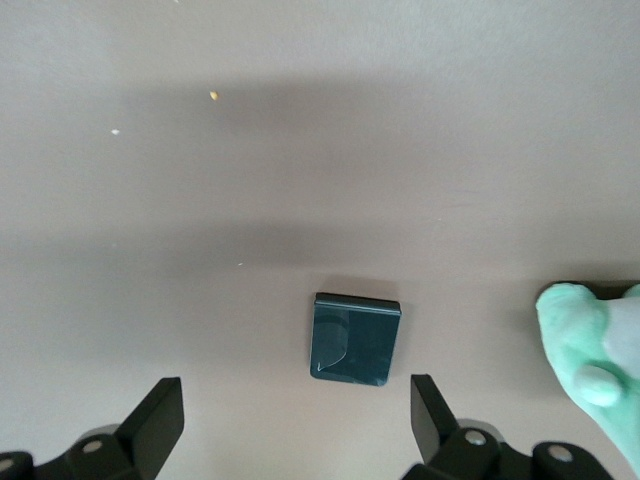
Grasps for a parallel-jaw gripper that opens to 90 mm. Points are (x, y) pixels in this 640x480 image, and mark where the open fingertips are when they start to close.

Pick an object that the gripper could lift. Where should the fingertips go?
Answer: [[302, 333], [405, 345]]

